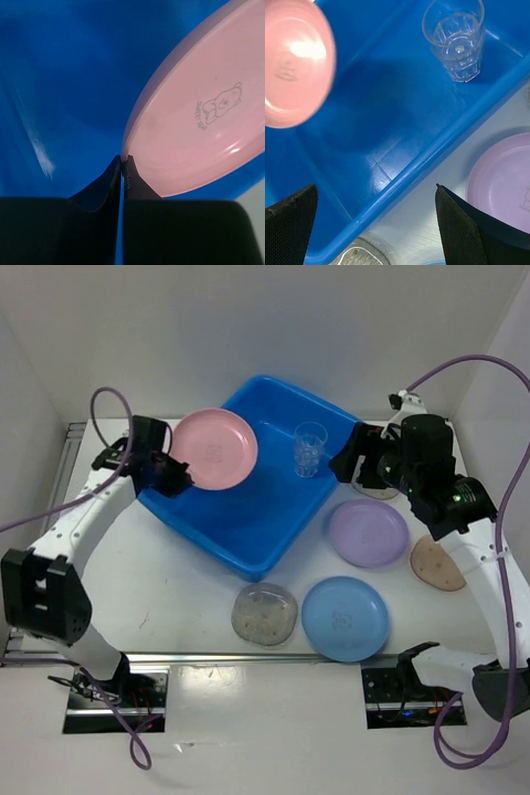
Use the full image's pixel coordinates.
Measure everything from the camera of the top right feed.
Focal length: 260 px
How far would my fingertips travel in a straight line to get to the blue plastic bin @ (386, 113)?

38.5 cm

